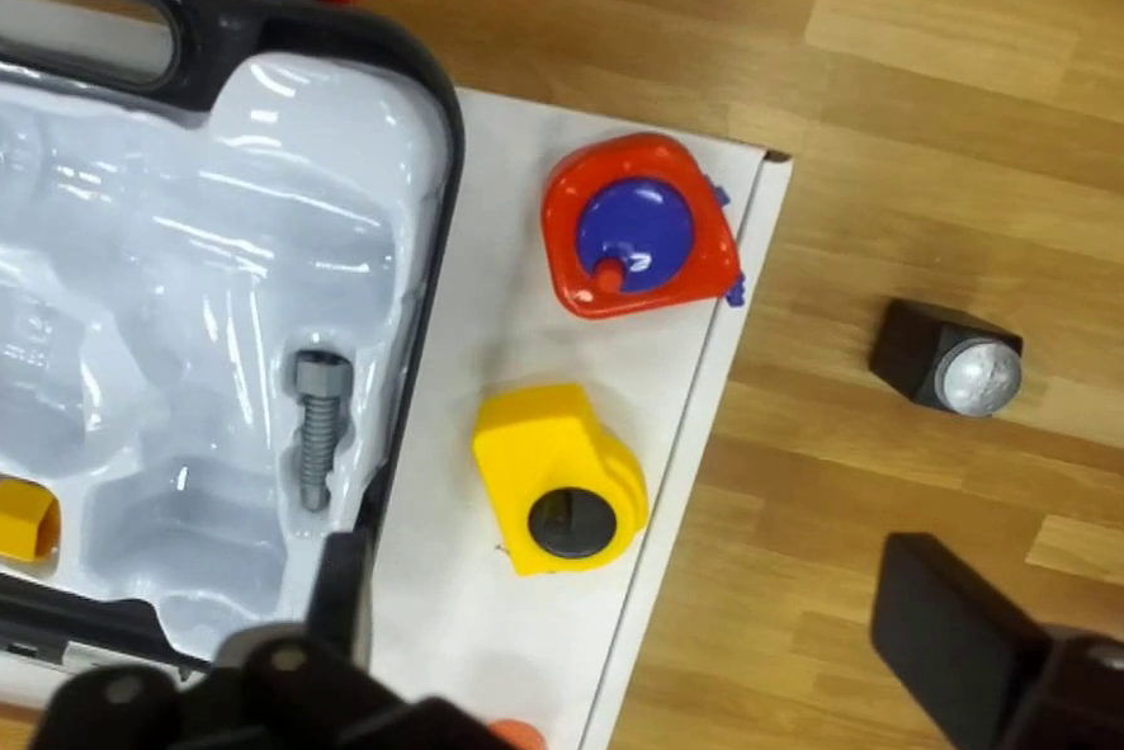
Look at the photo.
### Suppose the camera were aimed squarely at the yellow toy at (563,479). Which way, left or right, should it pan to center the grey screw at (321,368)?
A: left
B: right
A

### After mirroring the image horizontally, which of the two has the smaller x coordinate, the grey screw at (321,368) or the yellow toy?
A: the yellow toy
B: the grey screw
A

